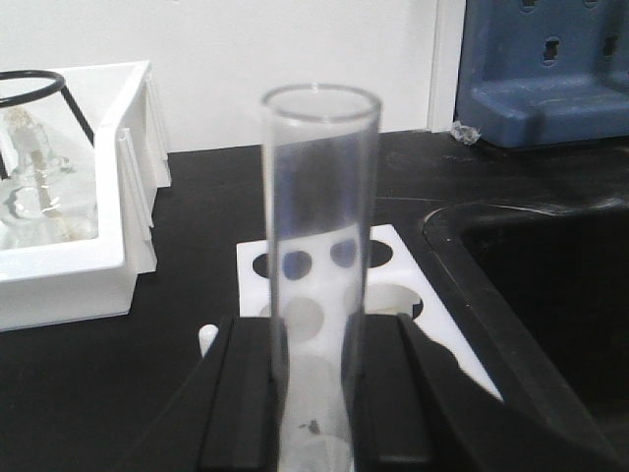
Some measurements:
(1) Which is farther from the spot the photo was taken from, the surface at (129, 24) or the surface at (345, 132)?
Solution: the surface at (129, 24)
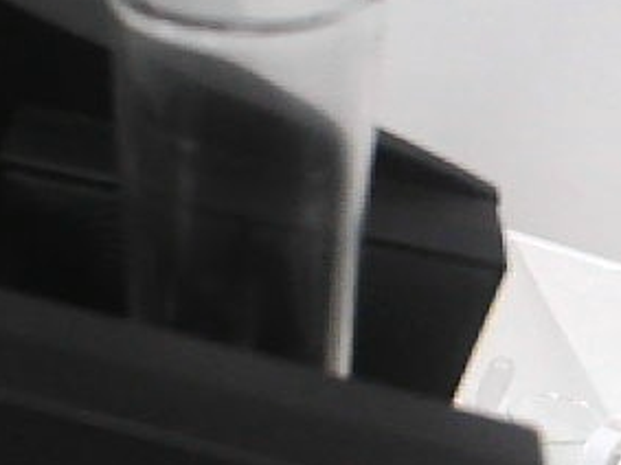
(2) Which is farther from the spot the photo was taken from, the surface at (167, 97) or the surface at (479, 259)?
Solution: the surface at (479, 259)
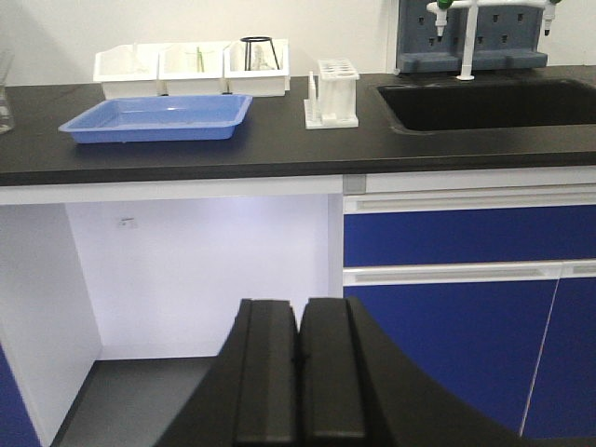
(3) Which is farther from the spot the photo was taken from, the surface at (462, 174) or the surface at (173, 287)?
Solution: the surface at (173, 287)
